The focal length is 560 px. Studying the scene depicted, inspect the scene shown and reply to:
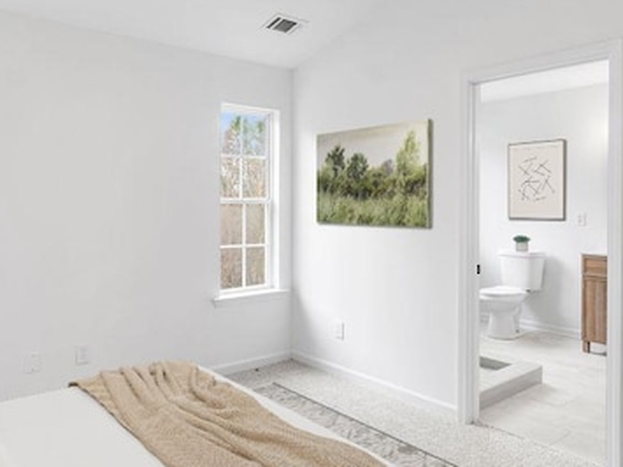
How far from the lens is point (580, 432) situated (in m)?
3.47

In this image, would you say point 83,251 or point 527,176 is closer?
point 83,251

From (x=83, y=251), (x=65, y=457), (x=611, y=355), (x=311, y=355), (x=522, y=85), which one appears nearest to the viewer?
(x=65, y=457)

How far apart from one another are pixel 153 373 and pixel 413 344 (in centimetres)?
194

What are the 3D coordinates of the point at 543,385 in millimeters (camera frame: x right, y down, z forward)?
(1670, 1103, 4309)

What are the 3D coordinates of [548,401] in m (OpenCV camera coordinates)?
(1.58, 1.13, 3.99)

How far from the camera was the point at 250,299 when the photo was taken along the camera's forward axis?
4.41 metres

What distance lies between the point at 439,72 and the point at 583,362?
2832 mm

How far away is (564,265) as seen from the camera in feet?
19.1

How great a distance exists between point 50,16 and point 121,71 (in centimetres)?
55

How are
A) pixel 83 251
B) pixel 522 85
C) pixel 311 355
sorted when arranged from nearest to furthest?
pixel 83 251
pixel 311 355
pixel 522 85

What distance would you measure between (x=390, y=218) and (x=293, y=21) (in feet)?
5.05

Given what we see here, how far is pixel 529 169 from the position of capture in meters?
5.98

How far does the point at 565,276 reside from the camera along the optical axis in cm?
580

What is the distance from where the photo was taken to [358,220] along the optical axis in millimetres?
4129

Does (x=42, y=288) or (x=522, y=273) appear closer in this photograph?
(x=42, y=288)

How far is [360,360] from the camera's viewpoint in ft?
13.7

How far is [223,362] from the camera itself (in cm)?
429

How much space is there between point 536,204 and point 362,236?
104 inches

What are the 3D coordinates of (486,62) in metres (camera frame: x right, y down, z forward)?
(1.01, -1.01, 3.34)

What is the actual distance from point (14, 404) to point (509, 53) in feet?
10.1

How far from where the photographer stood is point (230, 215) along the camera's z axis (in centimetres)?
438

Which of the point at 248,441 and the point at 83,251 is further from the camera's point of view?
the point at 83,251
